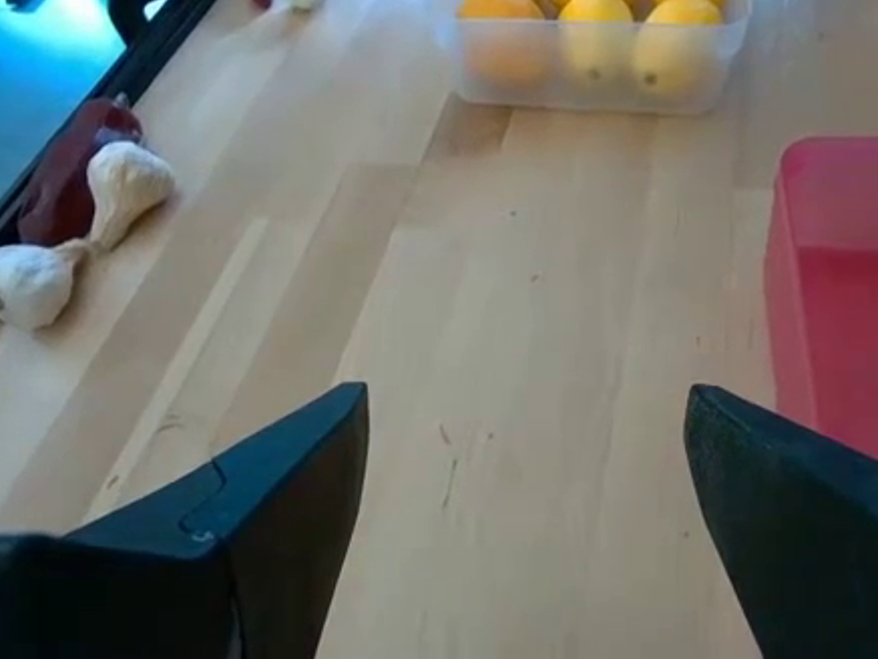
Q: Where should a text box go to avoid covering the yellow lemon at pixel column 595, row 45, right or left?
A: left
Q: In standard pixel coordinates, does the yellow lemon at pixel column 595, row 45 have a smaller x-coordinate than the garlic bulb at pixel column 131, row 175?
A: no
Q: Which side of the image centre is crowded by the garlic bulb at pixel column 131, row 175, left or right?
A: left
